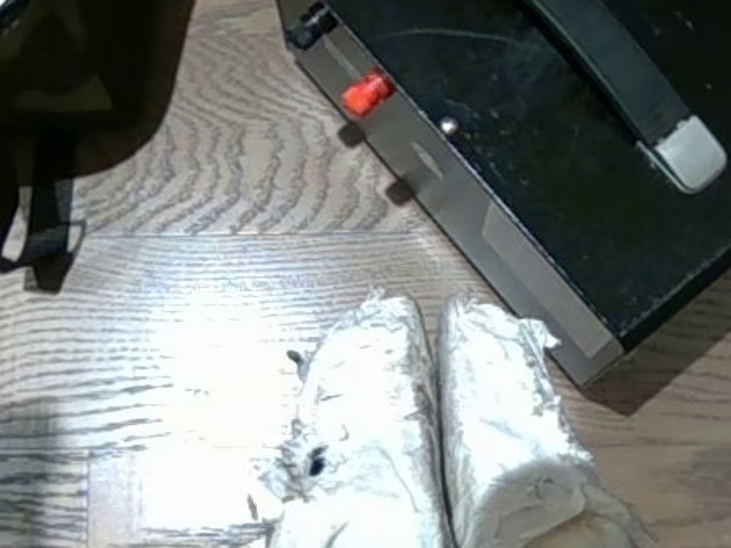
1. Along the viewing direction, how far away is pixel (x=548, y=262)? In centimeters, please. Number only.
51.3
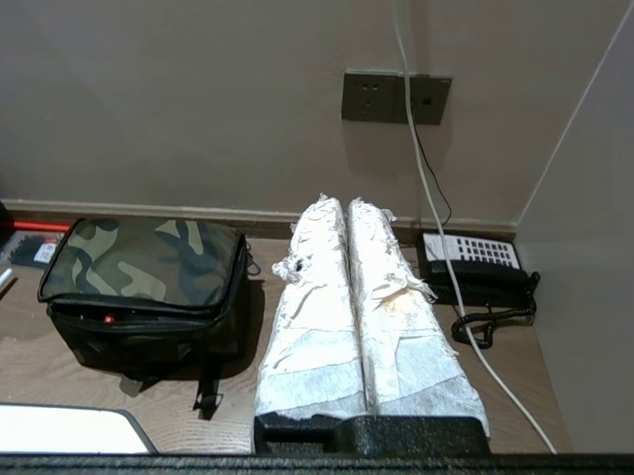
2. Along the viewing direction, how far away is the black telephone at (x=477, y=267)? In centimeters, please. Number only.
88.2
